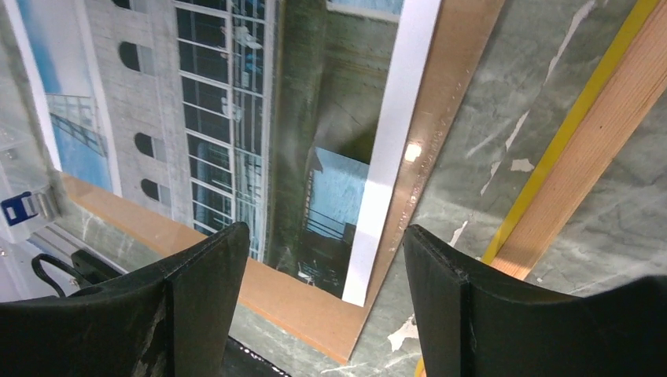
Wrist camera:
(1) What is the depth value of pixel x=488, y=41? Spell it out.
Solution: Five inches
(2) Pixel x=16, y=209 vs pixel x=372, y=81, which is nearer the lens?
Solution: Pixel x=372, y=81
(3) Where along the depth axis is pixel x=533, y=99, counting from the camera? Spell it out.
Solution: Five inches
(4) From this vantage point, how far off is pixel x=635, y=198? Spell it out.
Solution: Five inches
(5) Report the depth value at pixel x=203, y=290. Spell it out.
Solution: Four inches
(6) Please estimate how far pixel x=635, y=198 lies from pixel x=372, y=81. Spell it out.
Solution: Five inches
